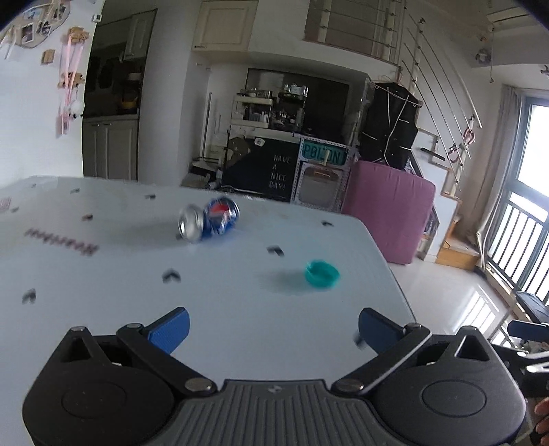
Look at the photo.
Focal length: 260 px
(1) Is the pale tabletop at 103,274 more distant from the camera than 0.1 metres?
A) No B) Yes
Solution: B) Yes
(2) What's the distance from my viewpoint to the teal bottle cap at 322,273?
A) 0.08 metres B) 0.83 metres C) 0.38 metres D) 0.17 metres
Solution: C) 0.38 metres
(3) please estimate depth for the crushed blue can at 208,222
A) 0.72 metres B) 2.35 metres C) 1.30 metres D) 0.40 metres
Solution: D) 0.40 metres
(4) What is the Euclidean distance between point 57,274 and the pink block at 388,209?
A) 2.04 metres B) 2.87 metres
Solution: A) 2.04 metres
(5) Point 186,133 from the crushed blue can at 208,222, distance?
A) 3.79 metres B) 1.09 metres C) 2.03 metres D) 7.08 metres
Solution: C) 2.03 metres
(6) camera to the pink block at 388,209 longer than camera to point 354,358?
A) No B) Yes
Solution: B) Yes
